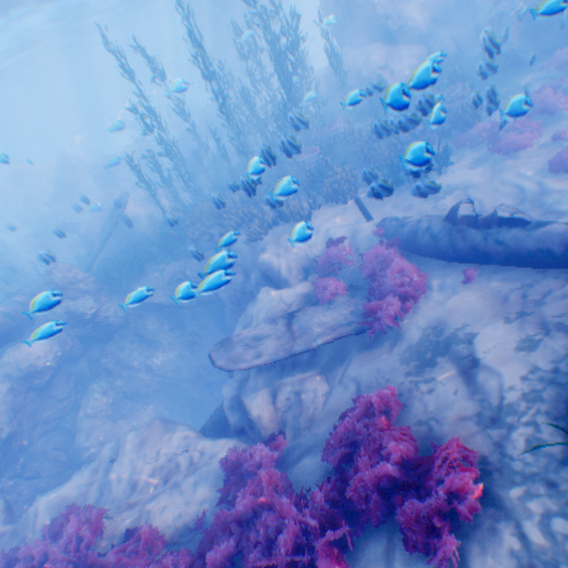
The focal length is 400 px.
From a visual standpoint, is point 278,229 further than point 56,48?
No

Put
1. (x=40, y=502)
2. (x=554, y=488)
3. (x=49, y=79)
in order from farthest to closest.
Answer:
(x=49, y=79), (x=40, y=502), (x=554, y=488)

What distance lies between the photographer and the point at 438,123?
7.76 meters

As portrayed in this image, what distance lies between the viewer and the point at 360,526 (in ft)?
15.5

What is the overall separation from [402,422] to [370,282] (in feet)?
15.4

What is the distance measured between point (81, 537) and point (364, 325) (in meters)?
6.93

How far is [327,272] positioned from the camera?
455 inches

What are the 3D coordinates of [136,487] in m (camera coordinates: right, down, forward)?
(-3.37, 4.76, 9.27)

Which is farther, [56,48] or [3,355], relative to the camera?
[56,48]

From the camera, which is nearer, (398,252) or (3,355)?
(398,252)

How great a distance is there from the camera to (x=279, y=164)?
19.1m

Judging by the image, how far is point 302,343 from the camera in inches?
342

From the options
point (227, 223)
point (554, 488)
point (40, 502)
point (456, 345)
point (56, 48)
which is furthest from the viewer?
point (56, 48)

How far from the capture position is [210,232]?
17.4 m

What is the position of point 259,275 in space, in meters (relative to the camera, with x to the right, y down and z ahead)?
(-0.77, -0.23, 14.11)

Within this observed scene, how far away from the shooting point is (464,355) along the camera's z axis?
6249 millimetres

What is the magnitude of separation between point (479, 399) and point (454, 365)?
3.24 feet

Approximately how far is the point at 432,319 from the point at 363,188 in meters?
8.78

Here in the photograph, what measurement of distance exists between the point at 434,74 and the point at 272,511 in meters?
7.59

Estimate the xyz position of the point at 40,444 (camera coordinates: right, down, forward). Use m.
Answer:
(-8.50, 5.73, 14.47)

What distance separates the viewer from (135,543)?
7.03 m

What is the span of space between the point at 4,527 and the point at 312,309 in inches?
376

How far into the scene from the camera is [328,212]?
1474cm
